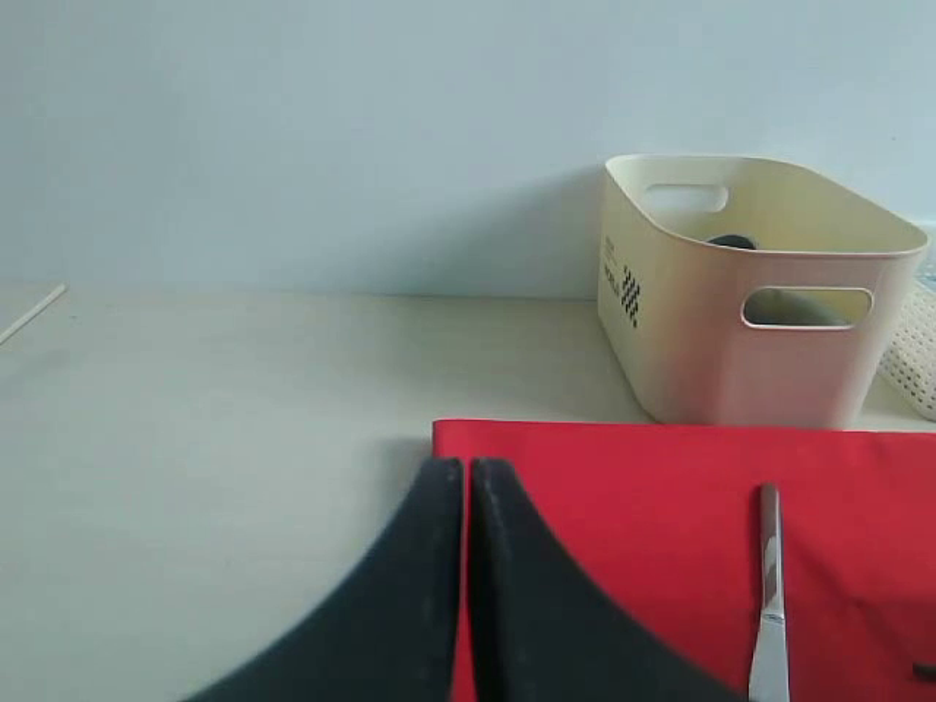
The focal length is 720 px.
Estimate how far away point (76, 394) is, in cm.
52.9
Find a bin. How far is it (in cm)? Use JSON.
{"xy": [745, 337], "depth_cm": 46.8}
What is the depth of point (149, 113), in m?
0.63
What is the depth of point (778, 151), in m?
0.65
